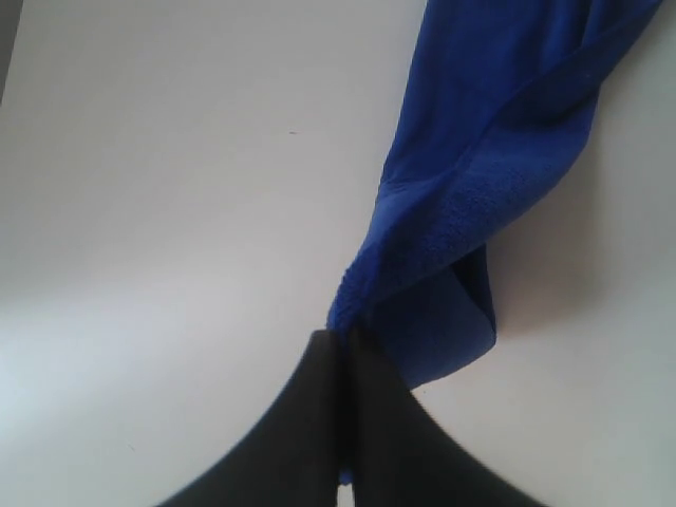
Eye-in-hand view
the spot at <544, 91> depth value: 13.0 in
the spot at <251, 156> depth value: 17.3 in
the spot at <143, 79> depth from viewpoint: 19.0 in
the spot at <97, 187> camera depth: 20.2 in
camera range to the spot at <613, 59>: 12.6 in
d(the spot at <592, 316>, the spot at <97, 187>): 17.6 in
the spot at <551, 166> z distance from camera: 13.0 in
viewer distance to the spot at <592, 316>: 13.4 in
